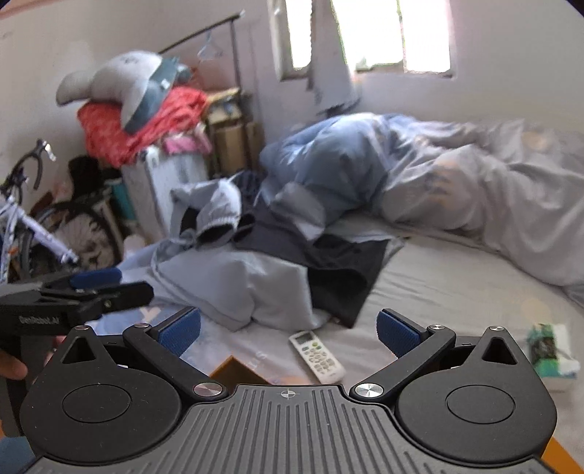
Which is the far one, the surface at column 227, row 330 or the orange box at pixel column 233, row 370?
That would be the surface at column 227, row 330.

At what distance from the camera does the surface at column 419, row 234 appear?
0.747 meters or so.

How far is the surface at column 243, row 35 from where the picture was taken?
1.275 meters.

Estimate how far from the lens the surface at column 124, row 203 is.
I'd say 1.423 meters.

